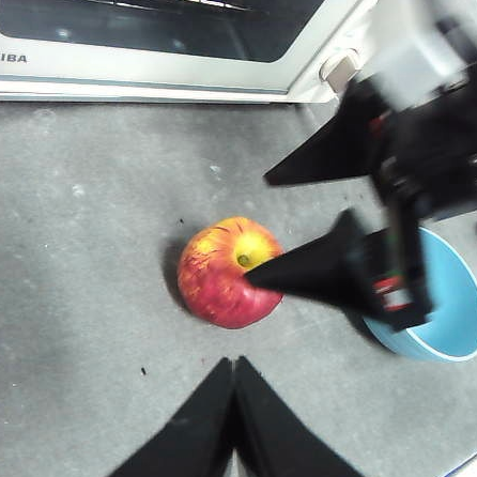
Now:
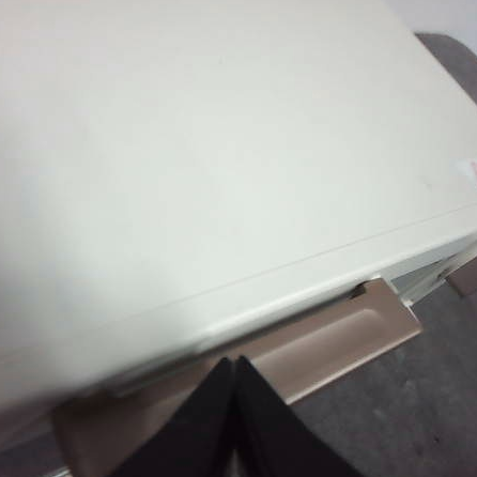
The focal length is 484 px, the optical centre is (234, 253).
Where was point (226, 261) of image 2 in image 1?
out of view
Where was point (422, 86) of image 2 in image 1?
out of view
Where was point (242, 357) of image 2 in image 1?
on the gripper
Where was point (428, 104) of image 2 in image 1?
out of view
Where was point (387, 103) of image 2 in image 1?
out of view
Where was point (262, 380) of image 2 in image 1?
on the gripper
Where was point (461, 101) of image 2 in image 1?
out of view
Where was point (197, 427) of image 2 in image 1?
on the gripper
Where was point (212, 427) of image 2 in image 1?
on the gripper
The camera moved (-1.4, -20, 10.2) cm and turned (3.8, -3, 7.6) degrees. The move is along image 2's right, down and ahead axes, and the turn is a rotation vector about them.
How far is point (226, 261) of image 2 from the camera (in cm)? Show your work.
In image 1: out of view, so can't triangulate
Estimated depth ≈ 15.9 cm
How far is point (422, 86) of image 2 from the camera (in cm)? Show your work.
In image 1: out of view, so can't triangulate
Estimated depth ≈ 28.1 cm
